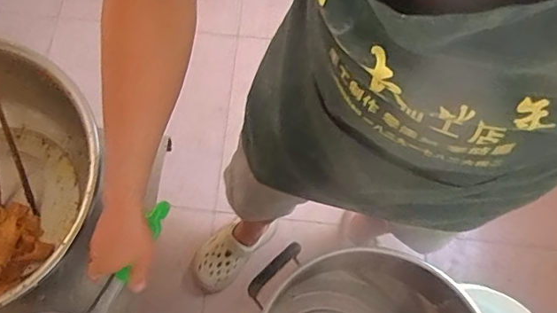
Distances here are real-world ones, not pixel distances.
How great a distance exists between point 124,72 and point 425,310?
0.586 metres

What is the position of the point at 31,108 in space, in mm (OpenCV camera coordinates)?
(-370, -72, 711)

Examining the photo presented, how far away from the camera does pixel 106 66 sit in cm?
46.5

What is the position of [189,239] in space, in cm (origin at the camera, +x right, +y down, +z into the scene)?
(-24.6, 22.9, 133.3)

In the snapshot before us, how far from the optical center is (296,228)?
1373 millimetres

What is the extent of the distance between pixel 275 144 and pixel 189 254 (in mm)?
699

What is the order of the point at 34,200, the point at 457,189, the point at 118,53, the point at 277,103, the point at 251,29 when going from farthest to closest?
the point at 251,29
the point at 34,200
the point at 277,103
the point at 457,189
the point at 118,53

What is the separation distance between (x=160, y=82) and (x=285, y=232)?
0.934 m

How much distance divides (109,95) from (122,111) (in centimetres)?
2.0

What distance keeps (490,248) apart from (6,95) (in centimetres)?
127.0

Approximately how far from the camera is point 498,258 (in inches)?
55.72

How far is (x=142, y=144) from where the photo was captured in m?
0.500

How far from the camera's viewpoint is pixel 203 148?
1452 millimetres

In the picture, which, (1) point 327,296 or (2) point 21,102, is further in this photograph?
(1) point 327,296

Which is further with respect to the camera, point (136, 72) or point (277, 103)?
point (277, 103)

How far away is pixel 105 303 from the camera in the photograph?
62.0cm

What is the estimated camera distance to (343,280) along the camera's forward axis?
80.6cm

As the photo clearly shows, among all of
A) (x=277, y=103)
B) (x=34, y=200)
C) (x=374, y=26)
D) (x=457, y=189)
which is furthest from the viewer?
(x=34, y=200)

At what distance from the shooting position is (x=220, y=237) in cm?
131.7

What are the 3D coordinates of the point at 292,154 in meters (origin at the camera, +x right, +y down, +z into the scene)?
(0.017, -0.002, 0.705)

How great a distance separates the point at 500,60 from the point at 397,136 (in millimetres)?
183

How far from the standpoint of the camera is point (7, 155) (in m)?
0.772

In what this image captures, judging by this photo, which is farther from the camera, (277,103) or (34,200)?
(34,200)
